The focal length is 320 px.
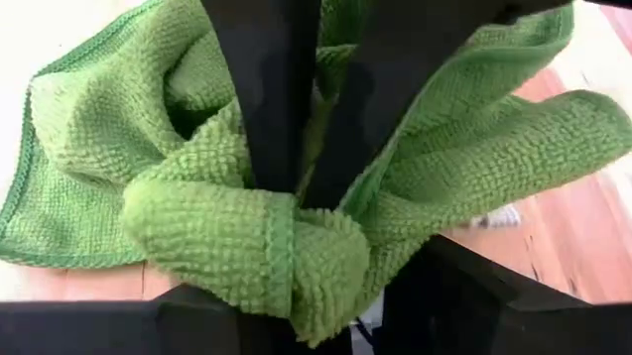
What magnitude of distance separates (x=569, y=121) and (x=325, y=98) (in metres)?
0.063

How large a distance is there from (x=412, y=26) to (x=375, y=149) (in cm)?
2.5

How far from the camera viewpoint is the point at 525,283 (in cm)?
6.5

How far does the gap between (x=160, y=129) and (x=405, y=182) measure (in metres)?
0.078

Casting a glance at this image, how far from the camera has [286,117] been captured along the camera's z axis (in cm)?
7.6

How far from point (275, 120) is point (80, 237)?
80 mm

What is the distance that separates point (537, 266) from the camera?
0.348ft

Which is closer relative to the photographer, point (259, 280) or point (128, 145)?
point (259, 280)

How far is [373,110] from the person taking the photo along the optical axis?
69 mm

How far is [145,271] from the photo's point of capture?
0.102 metres

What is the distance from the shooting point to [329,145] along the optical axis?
0.242 feet

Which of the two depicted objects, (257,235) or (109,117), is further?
(109,117)

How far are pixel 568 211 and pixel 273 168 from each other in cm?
11.0

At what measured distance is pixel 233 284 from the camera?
0.208 ft

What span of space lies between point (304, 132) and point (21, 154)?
10.9 cm

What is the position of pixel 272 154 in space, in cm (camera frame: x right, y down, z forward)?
(-1.1, -0.6, 8.0)

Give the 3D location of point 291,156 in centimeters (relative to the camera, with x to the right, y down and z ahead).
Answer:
(-0.6, -0.5, 7.9)

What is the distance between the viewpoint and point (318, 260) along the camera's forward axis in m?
0.066

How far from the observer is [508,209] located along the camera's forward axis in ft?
0.378

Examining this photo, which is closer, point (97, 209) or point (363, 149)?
point (363, 149)

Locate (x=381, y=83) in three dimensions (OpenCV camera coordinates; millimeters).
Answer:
(14, -19, 66)
